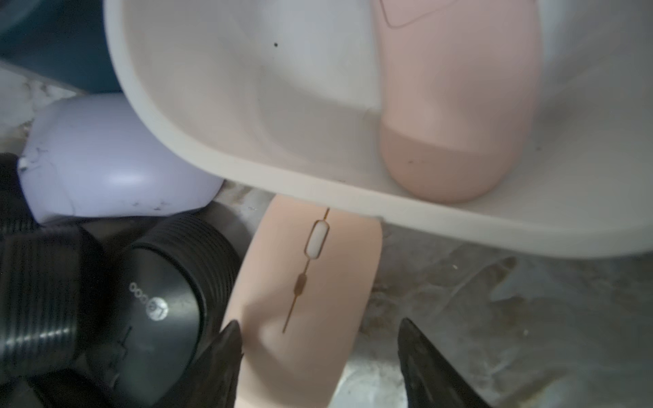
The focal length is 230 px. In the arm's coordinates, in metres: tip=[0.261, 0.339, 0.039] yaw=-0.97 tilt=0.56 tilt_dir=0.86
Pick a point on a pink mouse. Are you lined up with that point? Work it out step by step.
Pink mouse: pixel (303, 300)
Where the gripper would land: (322, 333)
Gap right in the picture ≈ -0.007 m
Gap up in the picture ≈ 0.015 m
Picture right, in the arm's axes = (cos(yaw), sin(yaw)) = (cos(-0.97), sin(-0.97)) = (0.565, -0.825)
Picture up, in the arm's axes = (-sin(yaw), cos(yaw)) = (0.825, 0.565)
Move = gap right × picture right + gap up × picture up = -0.007 × (0.565, -0.825) + 0.015 × (0.825, 0.565) = (0.008, 0.014) m
Target = tip + move = (0.261, 0.339) + (0.008, 0.014) = (0.269, 0.353) m
Length of the move = √(0.008² + 0.014²) = 0.016 m
Lined up (within 0.02 m)? 0.016 < 0.02, so yes
